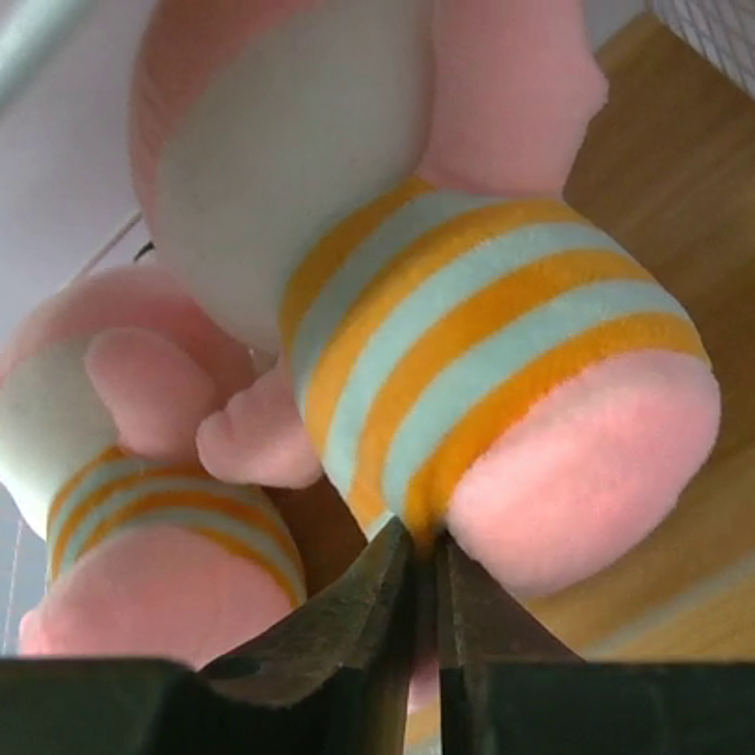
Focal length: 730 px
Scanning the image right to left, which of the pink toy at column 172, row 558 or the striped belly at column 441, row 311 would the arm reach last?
the pink toy
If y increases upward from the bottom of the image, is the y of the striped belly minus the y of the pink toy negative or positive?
positive
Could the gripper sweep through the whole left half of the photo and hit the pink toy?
yes
